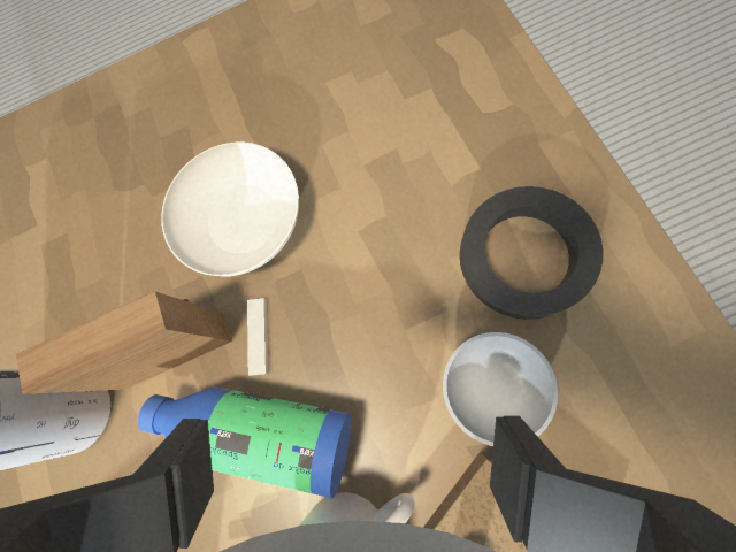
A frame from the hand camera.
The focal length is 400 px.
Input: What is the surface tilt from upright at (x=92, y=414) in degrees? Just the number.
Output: 0
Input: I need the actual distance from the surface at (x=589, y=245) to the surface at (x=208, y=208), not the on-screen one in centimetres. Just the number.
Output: 35.3
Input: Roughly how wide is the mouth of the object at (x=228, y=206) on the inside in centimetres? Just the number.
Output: 12.9
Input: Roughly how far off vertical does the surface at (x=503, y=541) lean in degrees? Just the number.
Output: 90
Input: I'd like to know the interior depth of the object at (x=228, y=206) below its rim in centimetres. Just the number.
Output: 3.0
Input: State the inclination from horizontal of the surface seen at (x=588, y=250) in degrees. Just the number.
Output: 0
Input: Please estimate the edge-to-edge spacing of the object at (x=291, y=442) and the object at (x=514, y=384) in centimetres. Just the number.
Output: 7.6
